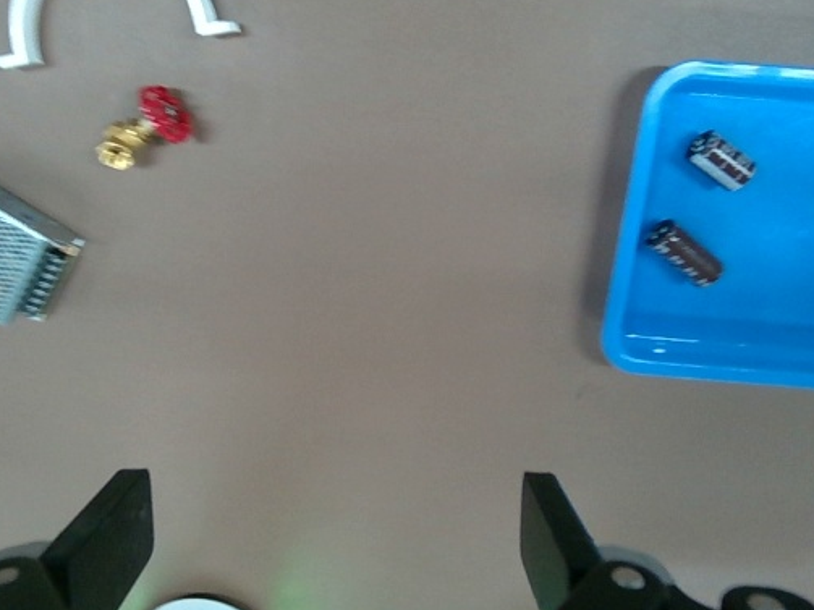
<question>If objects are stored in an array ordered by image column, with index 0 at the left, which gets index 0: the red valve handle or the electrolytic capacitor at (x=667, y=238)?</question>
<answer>the red valve handle</answer>
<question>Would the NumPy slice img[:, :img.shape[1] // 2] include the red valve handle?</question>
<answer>yes</answer>
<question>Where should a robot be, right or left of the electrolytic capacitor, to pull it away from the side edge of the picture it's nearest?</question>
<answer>left</answer>
